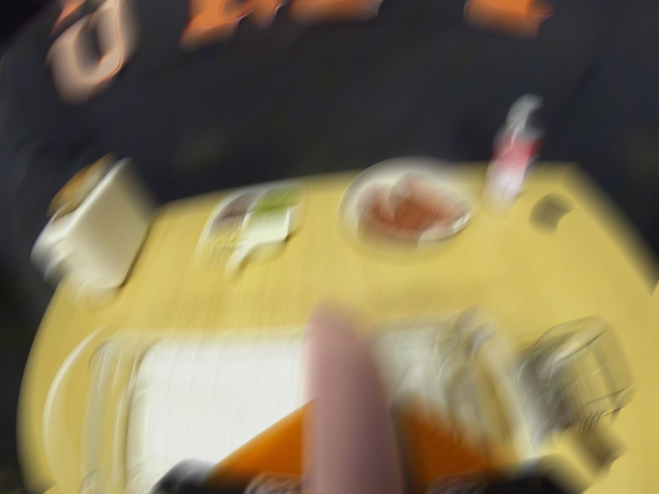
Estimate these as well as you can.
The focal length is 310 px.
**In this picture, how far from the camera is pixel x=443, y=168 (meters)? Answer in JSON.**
{"answer_m": 0.587}

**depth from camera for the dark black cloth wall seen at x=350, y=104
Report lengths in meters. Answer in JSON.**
{"answer_m": 0.504}

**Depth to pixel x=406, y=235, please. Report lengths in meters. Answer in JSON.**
{"answer_m": 0.398}

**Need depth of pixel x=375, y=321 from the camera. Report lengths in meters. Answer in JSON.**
{"answer_m": 0.325}

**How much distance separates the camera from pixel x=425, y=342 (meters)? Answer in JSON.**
{"answer_m": 0.289}

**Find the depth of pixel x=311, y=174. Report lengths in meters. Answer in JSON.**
{"answer_m": 0.621}

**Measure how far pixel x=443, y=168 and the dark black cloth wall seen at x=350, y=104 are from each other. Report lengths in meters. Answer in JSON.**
{"answer_m": 0.237}

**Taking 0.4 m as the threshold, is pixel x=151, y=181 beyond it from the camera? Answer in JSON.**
{"answer": true}

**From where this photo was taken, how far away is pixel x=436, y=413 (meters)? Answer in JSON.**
{"answer_m": 0.233}

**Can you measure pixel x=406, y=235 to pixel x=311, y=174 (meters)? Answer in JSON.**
{"answer_m": 0.303}

